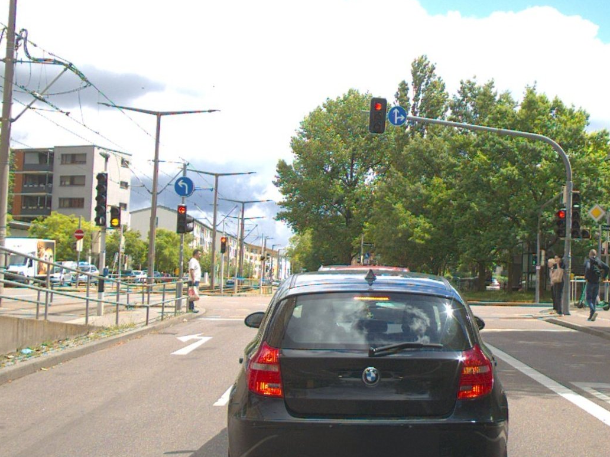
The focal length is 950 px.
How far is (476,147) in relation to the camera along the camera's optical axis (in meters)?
57.0

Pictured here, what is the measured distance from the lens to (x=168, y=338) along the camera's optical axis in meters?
19.2

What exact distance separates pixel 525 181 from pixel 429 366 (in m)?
53.8

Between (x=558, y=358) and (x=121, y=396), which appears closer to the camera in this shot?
(x=121, y=396)

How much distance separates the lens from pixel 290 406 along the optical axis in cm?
527

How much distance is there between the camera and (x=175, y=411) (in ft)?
32.0

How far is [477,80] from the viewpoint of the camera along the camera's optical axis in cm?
7104

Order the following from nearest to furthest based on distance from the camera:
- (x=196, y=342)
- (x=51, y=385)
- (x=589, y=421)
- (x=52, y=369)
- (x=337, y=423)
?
1. (x=337, y=423)
2. (x=589, y=421)
3. (x=51, y=385)
4. (x=52, y=369)
5. (x=196, y=342)

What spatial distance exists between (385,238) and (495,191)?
11.0 metres

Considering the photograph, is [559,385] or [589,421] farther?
[559,385]

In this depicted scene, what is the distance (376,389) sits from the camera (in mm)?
5212

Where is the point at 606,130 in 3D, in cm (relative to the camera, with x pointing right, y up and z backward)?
(1826, 570, -5679)

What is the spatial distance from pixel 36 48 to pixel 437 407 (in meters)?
23.0

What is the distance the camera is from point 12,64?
1163 inches

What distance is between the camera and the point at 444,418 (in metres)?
5.28

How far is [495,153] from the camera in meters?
59.3

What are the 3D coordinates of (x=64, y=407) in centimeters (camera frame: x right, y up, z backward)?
(-243, -174, -990)

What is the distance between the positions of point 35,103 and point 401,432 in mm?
26116

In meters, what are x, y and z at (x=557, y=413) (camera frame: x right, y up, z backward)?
(2.58, -1.80, -9.59)

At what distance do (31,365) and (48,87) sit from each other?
715 inches

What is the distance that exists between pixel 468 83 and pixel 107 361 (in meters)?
60.3

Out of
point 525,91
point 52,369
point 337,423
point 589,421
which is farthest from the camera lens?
point 525,91

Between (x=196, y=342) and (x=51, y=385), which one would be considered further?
(x=196, y=342)
